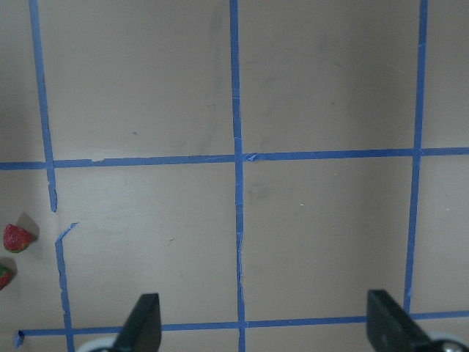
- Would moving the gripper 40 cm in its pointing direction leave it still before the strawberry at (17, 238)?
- No.
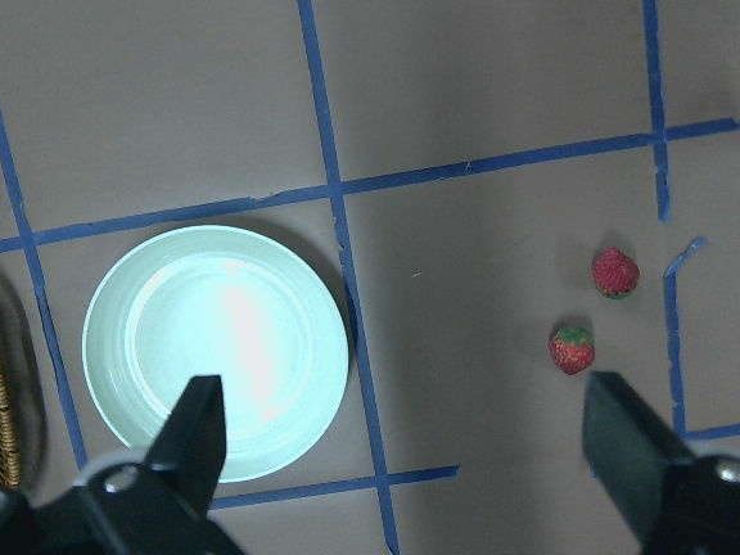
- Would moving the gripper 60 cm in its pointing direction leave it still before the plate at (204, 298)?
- No.
